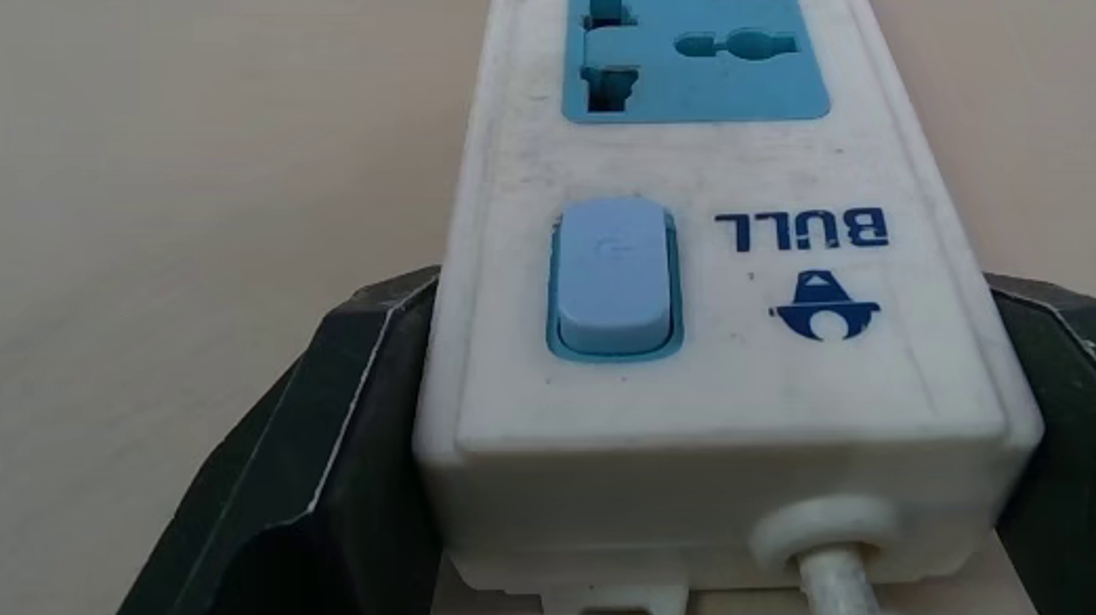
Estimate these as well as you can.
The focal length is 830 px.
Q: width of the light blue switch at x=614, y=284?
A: Around 1.0 centimeters
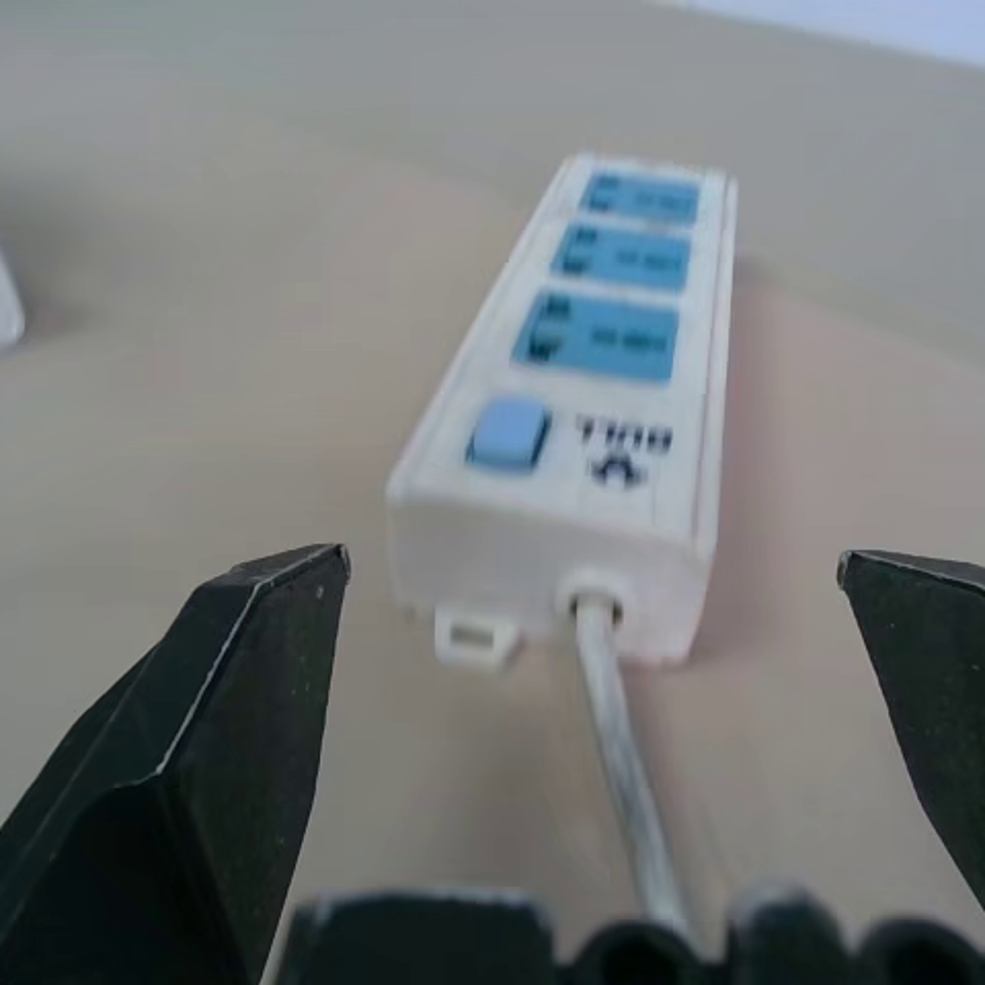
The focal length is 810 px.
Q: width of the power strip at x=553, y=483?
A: Around 6.0 centimeters
